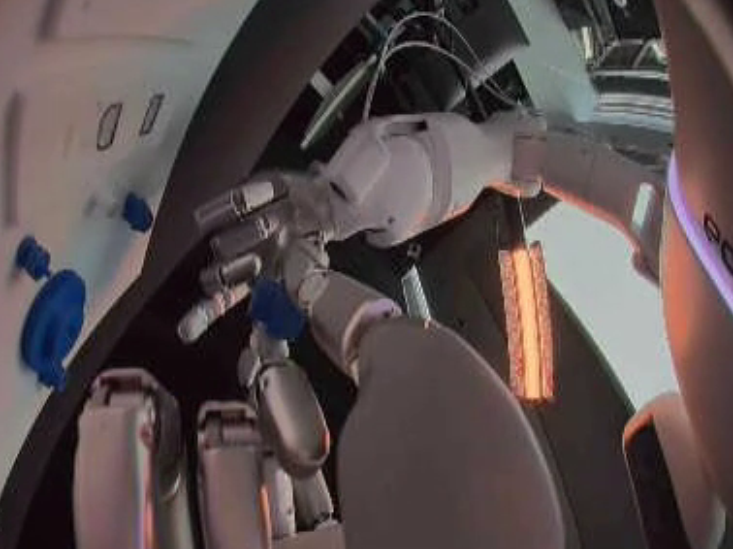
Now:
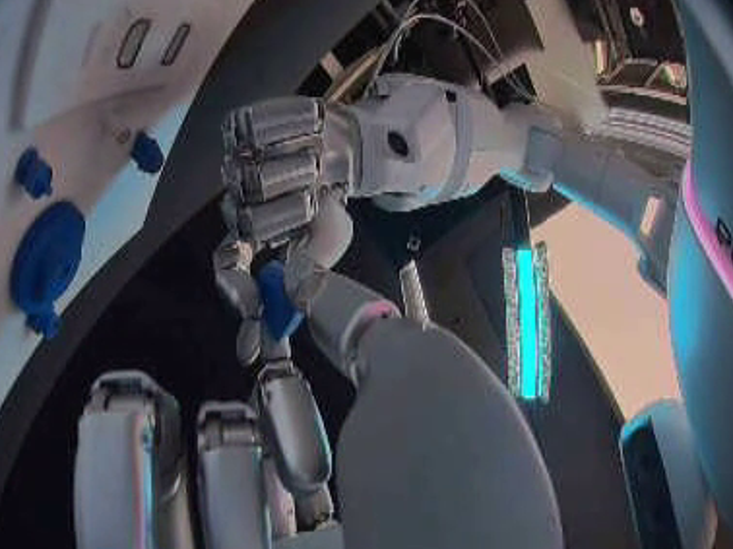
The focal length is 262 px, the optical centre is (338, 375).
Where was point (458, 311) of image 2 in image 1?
[460, 311]
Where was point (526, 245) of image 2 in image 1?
[522, 246]
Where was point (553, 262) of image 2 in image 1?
[552, 254]
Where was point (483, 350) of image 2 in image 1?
[486, 349]
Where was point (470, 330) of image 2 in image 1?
[474, 332]
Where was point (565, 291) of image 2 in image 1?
[566, 282]
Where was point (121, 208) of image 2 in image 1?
[117, 267]
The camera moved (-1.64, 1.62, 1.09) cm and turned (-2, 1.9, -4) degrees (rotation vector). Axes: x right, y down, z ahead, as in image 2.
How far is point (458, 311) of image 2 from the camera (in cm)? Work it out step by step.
In image 1: (460, 311)
Lens distortion: too large to triangulate
Estimated depth ≈ 213.8 cm
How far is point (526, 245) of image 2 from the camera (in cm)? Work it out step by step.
In image 1: (522, 246)
Lens distortion: too large to triangulate
Estimated depth ≈ 56.4 cm
